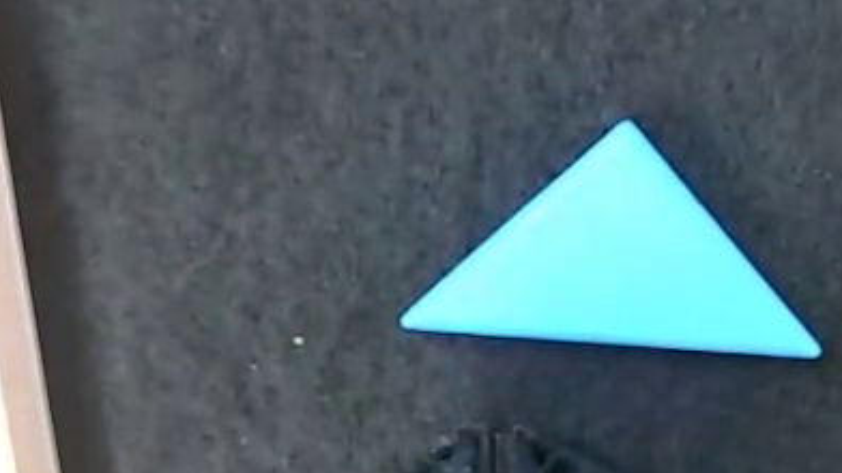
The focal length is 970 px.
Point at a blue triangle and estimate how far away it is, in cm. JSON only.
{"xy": [613, 256], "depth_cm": 10.8}
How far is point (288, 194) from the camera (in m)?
0.116
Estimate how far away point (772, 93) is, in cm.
11.2
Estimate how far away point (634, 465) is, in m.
0.123
